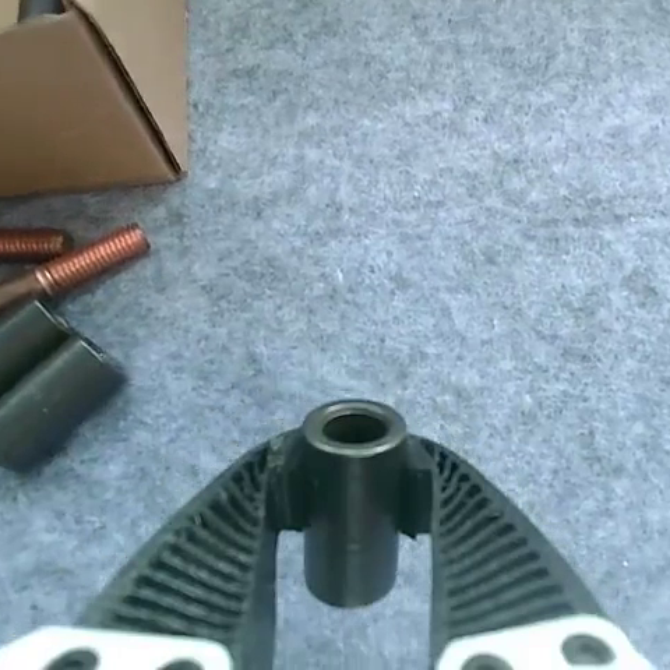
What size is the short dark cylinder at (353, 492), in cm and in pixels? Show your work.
Physical size: about 3.8 cm
Endpoints: (353, 401), (353, 606)
Size in the image = 606 - 401 = 205 px
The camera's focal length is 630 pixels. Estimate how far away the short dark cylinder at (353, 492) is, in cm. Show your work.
Depth = focal length * physical size / size in the image = 630 * 3.8 / 205 = 11.7 cm
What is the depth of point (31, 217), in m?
0.19
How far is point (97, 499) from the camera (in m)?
0.17
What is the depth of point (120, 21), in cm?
14.9
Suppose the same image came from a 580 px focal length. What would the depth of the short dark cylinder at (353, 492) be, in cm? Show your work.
Depth = focal length * physical size / size in the image = 580 * 3.8 / 205 = 10.8 cm
